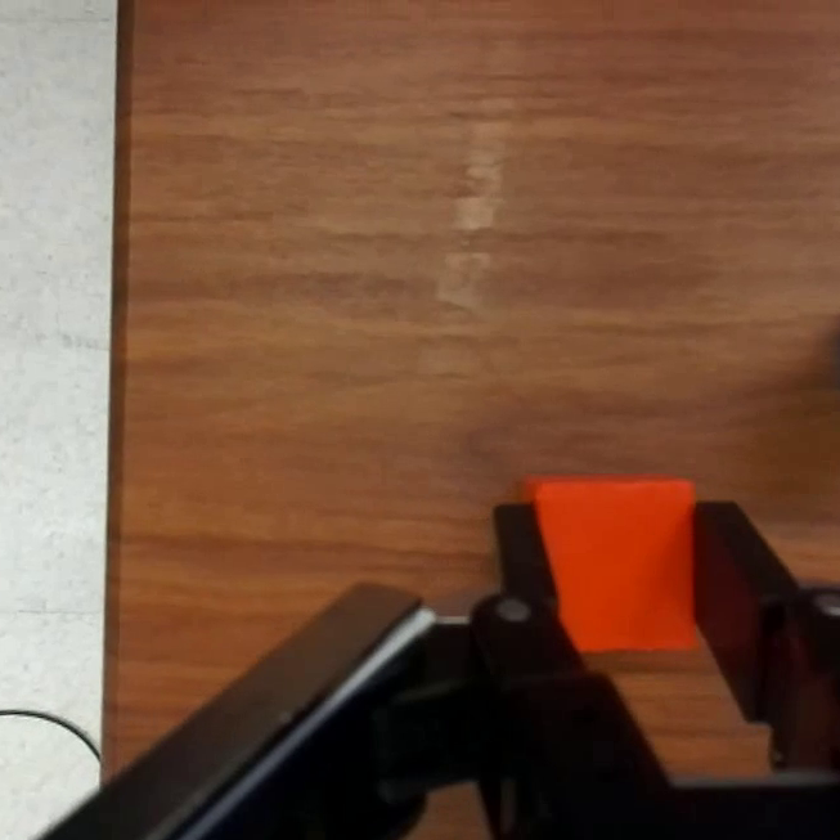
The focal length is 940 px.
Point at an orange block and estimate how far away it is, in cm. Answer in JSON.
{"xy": [615, 519], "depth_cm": 16.7}
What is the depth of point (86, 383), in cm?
93.4
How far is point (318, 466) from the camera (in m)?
0.200
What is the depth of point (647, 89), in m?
0.203
